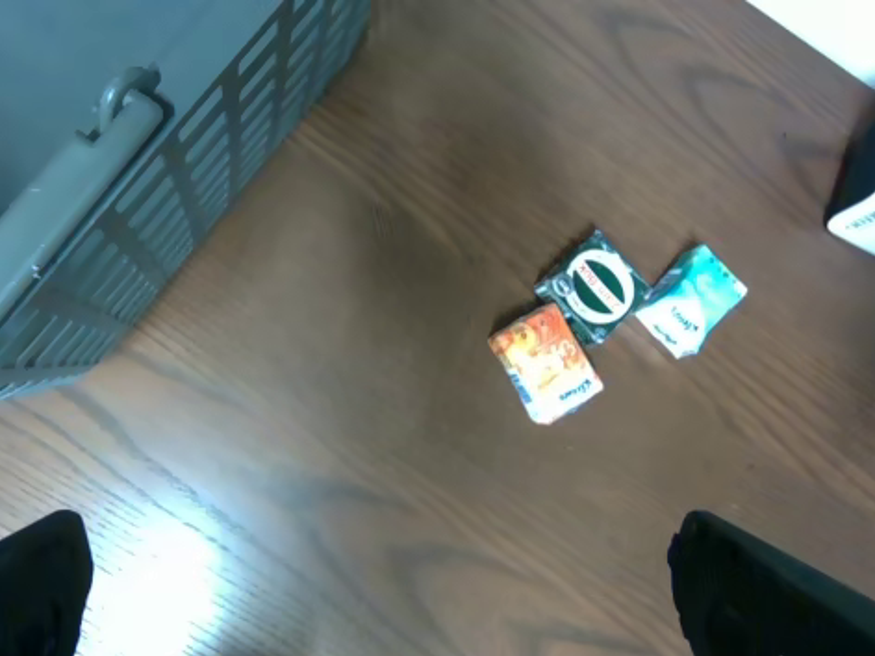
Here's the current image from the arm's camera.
**What's the remaining forward stroke to the packet at (697, 293)? I need it in mm.**
349 mm.

**What lateral offset do the fingertips have to make up to be aligned with the package at (538, 349)? I need it in mm.**
116 mm right.

**Which side of the fingers is the packet at (697, 293) on, and how far over? I need it in mm.**
243 mm right.

